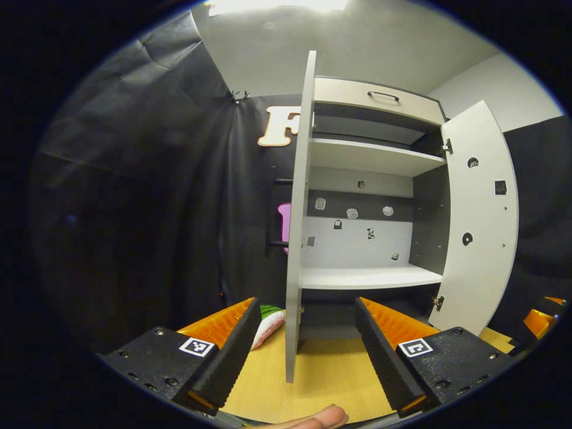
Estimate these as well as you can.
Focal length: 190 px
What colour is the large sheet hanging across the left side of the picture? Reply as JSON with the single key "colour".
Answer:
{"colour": "black"}
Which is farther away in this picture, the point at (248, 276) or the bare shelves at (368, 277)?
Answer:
The point at (248, 276).
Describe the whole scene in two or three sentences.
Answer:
A tall, pale cabinet stands with both doors open, showing nearly empty shelves with a few small markings or stickers on the inside. Dark sheeting hangs around it, with a decorative letter F on the left, and the floor is a yellowish wood tone. Two gripper fingers with orange parts and square printed markers reach in from the bottom of the view.
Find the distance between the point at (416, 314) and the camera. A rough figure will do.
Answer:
0.12 m.
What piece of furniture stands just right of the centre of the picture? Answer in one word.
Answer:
Cabinet
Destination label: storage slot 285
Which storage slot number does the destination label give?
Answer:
Storage slot 285
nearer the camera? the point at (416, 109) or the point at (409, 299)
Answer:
The point at (416, 109).
